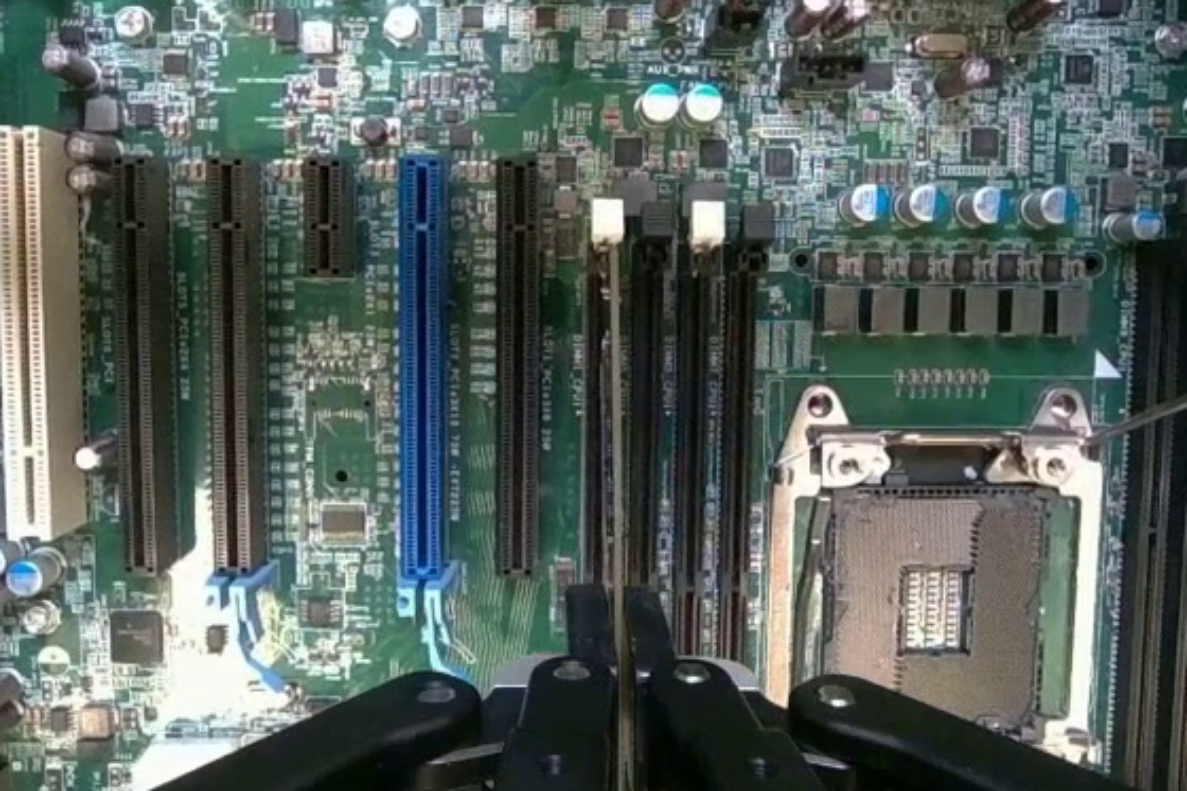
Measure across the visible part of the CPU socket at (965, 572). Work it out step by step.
Physical span: about 7.7 cm
Endpoints: (771, 570), (1102, 575)
Span in pixels = sqrt((1102 - 771)^2 + (575 - 570)^2) = 331 px
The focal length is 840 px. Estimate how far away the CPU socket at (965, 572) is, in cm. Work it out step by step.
Depth = focal length * physical span / span in pixels = 840 * 7.7 / 331 = 19.5 cm
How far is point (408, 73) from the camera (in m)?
0.183
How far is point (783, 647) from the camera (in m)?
0.190
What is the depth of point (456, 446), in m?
0.187
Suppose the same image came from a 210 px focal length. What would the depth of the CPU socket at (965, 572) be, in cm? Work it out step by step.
Depth = focal length * physical span / span in pixels = 210 * 7.7 / 331 = 4.9 cm
